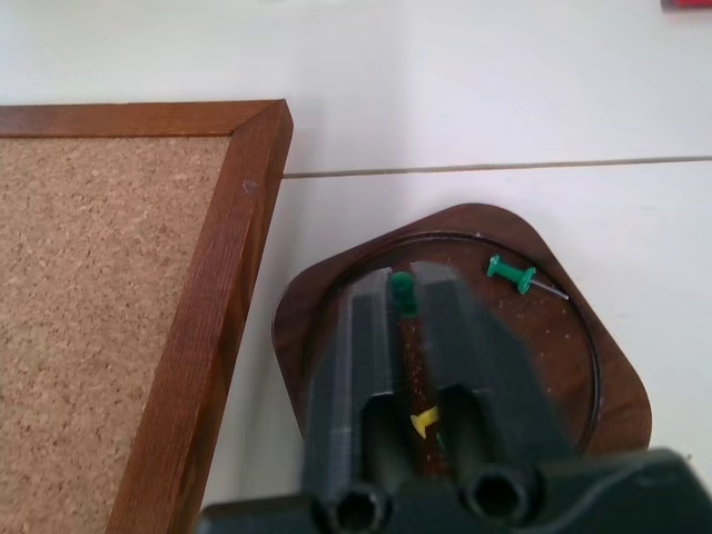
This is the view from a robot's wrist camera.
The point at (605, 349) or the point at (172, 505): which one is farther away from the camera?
the point at (605, 349)
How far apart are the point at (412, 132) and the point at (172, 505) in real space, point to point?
about 16.4 centimeters
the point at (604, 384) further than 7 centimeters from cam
yes
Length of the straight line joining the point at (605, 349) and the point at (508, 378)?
about 10.3 centimeters
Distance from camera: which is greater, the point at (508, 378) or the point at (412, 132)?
the point at (412, 132)
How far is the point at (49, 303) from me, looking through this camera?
about 15.1 centimeters
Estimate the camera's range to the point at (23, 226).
about 16.9 centimeters
